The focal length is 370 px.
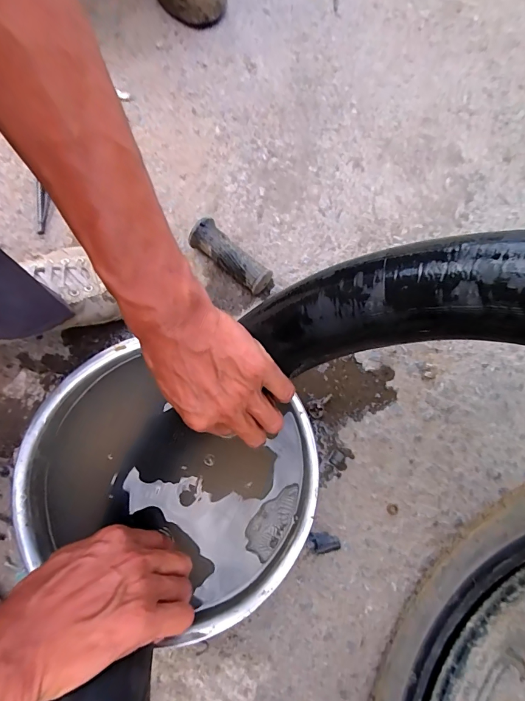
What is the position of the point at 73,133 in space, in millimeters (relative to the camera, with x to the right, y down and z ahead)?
(-103, -118, 214)

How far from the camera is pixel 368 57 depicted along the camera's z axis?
2.002ft

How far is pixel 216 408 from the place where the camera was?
0.30 m

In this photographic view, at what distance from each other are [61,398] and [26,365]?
0.476 ft

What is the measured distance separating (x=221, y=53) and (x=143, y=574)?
705 millimetres

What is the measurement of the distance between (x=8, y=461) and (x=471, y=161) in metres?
0.74

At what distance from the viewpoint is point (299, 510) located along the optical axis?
1.156ft

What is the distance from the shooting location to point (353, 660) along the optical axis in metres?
0.38

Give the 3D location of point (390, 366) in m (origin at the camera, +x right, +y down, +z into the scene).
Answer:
(0.165, 0.022, 0.479)

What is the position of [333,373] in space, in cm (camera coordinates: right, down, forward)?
(9.1, 3.1, 47.2)

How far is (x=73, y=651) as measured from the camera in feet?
0.74

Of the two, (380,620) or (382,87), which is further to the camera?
(382,87)

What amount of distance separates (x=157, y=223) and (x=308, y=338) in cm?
13.5

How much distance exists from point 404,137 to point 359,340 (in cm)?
43.8

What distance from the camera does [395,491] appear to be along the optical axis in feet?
1.42

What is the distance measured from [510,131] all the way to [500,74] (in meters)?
0.10

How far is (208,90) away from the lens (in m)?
0.58

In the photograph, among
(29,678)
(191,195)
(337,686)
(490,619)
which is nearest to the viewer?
(29,678)

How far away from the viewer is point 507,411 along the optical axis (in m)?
0.46

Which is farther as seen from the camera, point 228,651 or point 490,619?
point 228,651

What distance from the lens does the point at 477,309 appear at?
0.22 metres

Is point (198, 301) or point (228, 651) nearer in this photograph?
point (198, 301)

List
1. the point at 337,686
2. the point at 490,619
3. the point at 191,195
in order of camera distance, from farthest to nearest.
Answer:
the point at 191,195 → the point at 337,686 → the point at 490,619
